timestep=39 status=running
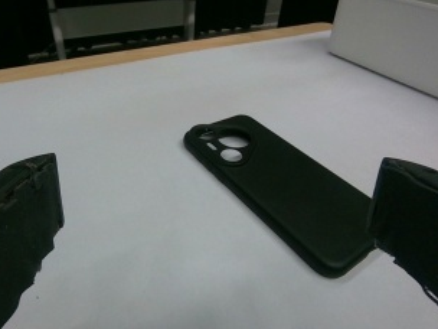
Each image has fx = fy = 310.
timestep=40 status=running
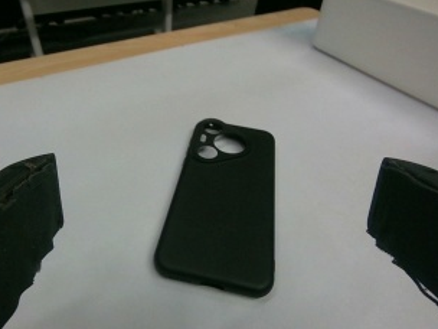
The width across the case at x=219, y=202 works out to 0.075 metres.
